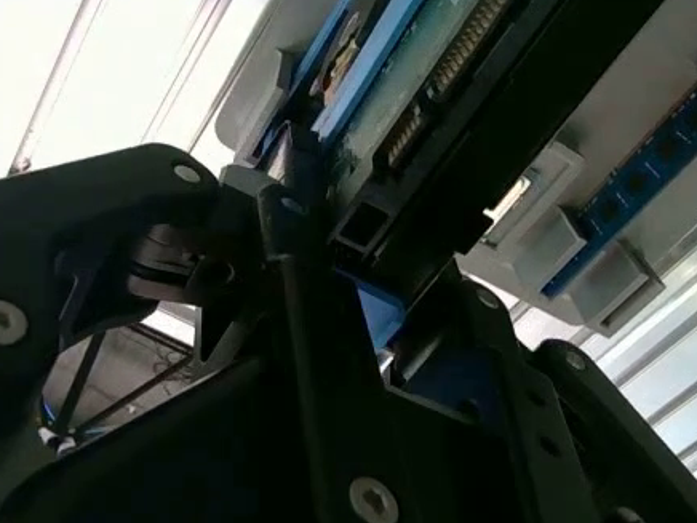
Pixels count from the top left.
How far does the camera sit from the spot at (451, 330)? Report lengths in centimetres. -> about 11.8 cm
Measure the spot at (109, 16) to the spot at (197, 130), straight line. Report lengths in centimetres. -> about 5.6 cm
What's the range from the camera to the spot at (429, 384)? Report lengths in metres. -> about 0.117 m
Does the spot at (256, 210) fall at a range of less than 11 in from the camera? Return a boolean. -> true
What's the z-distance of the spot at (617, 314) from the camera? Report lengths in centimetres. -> about 29.3 cm
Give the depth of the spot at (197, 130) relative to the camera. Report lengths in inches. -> about 10.4 in
